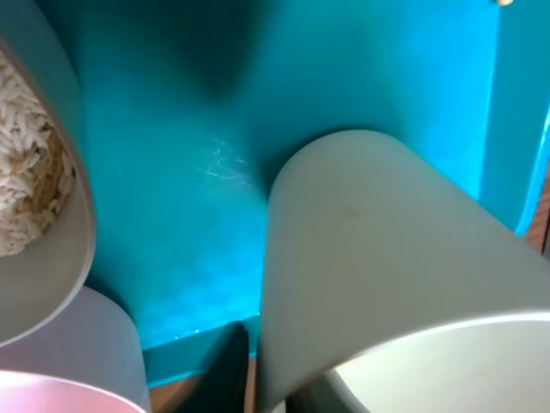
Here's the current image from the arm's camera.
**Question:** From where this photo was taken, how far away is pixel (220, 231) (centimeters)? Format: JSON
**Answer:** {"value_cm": 15}

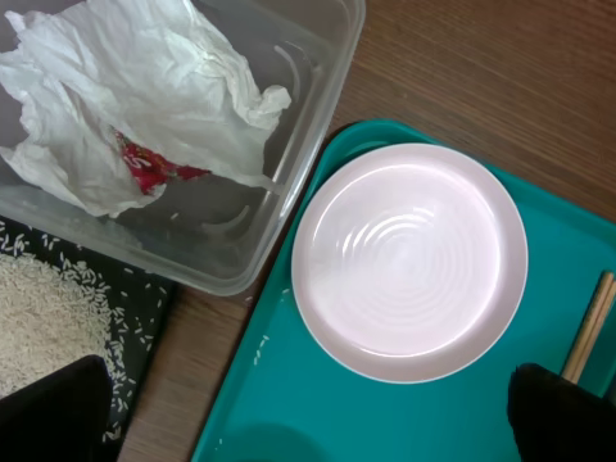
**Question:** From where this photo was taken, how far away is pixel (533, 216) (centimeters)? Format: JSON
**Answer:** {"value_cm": 34}

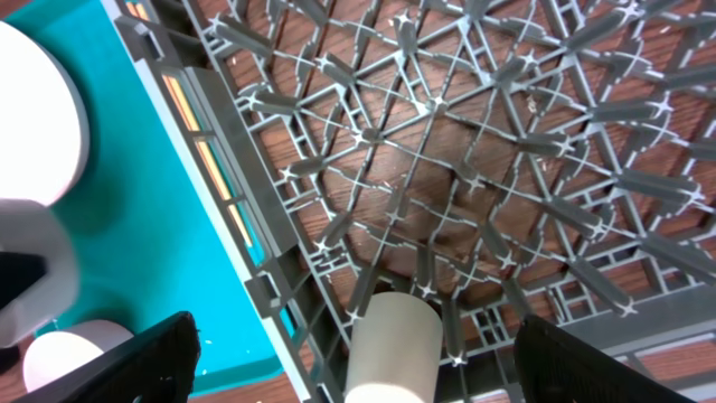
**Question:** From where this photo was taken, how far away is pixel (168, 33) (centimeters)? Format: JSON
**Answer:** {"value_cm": 27}

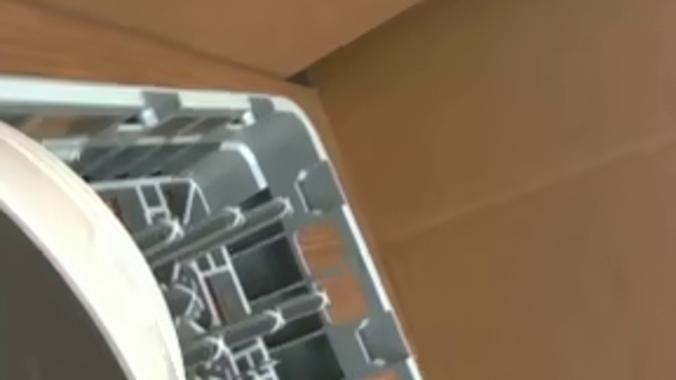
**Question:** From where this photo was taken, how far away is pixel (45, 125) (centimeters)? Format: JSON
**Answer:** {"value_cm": 28}

